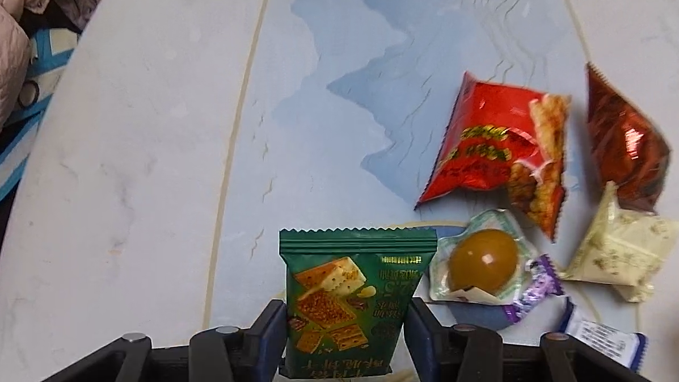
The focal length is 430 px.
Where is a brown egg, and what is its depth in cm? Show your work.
Position in the image: (484, 259)
Edge pixels: (483, 230), (483, 290)
Apparent size = 290 - 230 = 60 px
True size ~ 3.5 cm
Depth = focal length * true size / apparent size = 430 * 3.5 / 60 = 25.1 cm
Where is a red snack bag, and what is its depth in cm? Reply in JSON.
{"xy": [632, 154], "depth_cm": 22.4}
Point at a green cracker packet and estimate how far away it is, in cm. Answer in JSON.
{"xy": [351, 281], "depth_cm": 14.0}
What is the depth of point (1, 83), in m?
0.51
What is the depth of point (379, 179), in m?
0.28
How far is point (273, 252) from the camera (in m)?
0.26
